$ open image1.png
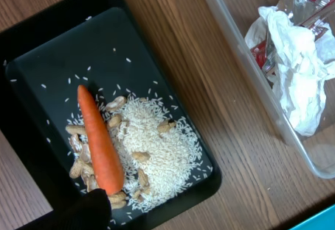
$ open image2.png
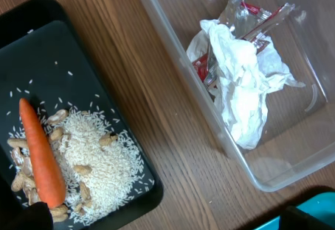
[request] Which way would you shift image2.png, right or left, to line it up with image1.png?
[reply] right
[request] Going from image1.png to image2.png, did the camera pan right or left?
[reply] right
